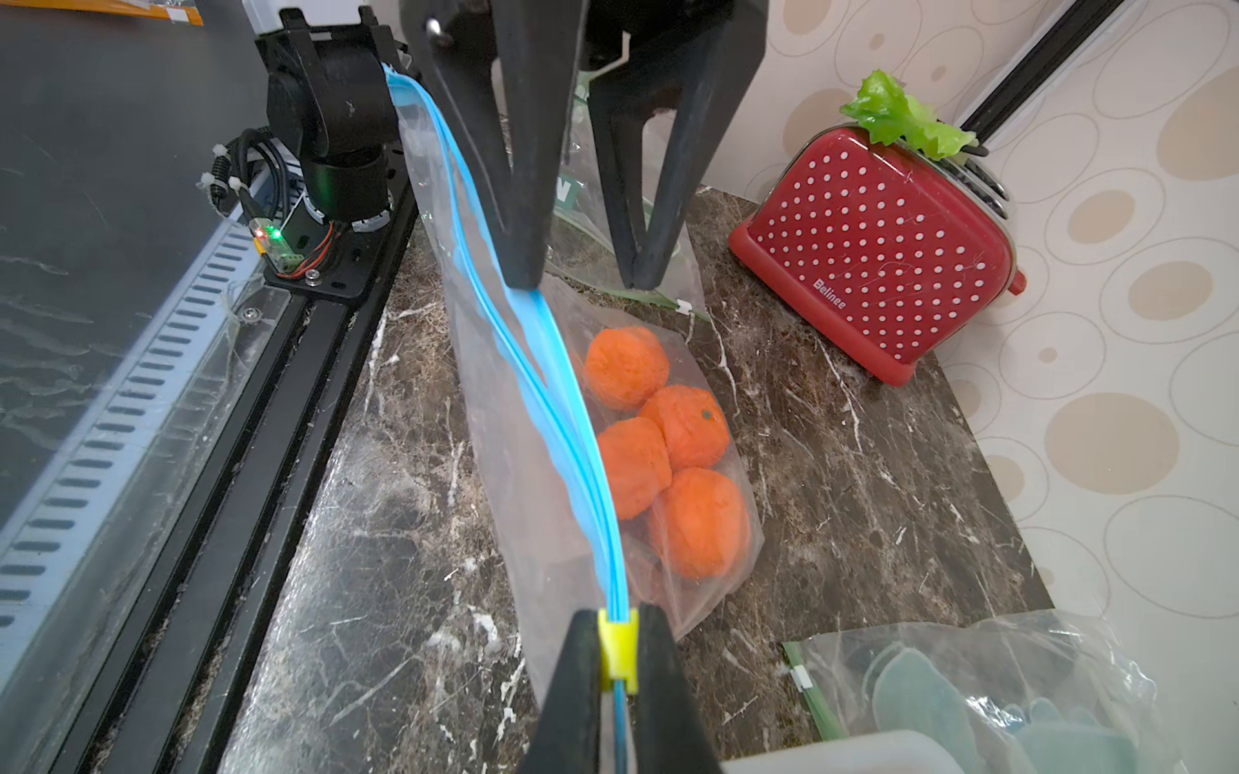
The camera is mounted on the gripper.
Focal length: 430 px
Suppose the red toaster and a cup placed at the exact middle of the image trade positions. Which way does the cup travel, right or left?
right
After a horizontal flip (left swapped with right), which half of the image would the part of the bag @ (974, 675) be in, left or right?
left
